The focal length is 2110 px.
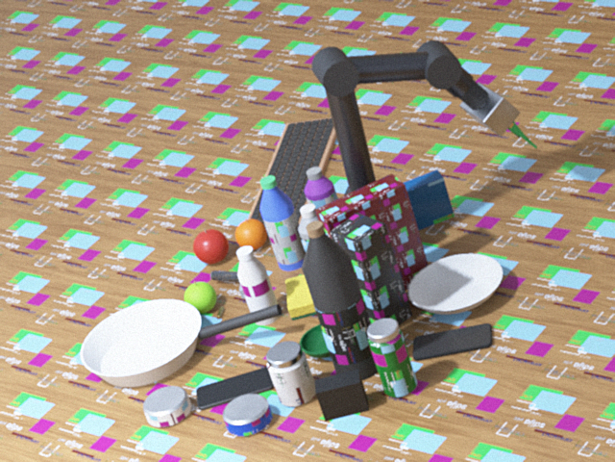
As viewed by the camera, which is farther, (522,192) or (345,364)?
(522,192)

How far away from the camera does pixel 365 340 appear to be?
3.752 m

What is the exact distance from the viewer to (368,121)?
180.65 inches

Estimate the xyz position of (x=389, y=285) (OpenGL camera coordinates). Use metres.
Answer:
(0.150, -0.099, -3.856)

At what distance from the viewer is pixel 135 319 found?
4124 mm

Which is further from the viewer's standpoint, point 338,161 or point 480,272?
point 338,161

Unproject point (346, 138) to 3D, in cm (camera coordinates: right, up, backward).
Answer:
(7.2, 17.3, -392.9)

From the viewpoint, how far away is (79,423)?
3.918 metres

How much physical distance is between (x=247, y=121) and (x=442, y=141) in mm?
528

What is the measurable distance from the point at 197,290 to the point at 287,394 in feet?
1.374

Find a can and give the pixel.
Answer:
(247, 415)

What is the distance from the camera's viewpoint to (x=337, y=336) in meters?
3.736

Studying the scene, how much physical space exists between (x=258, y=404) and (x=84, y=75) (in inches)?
65.29

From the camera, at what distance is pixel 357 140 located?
3934mm

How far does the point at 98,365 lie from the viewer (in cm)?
404.7

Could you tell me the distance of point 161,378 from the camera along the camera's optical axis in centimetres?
396.3

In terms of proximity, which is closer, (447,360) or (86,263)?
(447,360)

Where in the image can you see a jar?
(391, 358)

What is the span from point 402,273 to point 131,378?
0.544 metres
